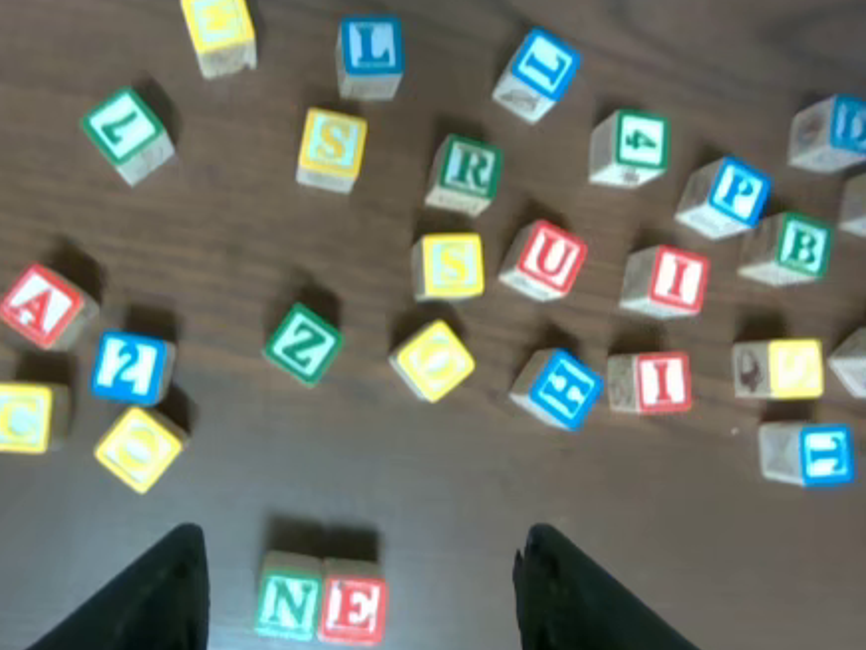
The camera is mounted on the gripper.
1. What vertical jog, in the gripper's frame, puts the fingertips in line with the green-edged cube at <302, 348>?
down: 7.2 centimeters
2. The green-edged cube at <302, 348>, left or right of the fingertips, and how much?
left: 2.6 centimeters
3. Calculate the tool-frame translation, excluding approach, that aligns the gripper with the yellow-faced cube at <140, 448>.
left: 10.1 centimeters, down: 10.8 centimeters
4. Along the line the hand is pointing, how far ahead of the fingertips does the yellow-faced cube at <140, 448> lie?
17.5 centimeters
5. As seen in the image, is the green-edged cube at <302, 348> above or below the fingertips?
above
